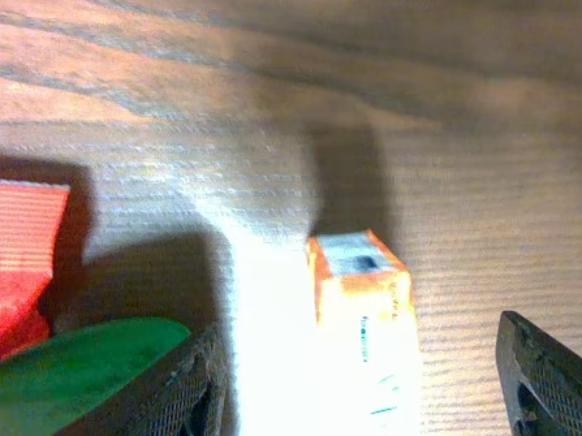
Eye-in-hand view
In camera terms, does the TCP go up or down to point at the red snack bag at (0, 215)?
=> up
How far is the red snack bag from me, looking through this camera?
=> 4.9 inches
how far is the red snack bag off the gripper centerline, left or right?
=> 4.1 inches left
